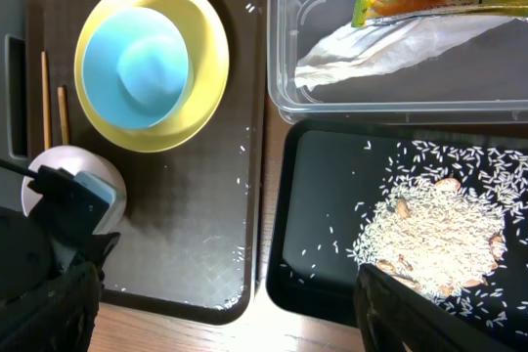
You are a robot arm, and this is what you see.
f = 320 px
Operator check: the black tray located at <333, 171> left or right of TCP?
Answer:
Right.
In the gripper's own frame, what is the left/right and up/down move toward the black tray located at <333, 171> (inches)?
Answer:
Right: 4.3 inches, down: 2.3 inches.
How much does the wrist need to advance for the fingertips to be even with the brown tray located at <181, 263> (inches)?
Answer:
Approximately 8.9 inches.
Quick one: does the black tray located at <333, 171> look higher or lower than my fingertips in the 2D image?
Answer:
Higher.
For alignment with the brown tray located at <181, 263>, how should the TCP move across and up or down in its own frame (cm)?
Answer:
Left: 5.1 centimetres, down: 18.1 centimetres.
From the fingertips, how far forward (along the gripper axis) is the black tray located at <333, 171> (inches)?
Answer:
Approximately 8.7 inches.
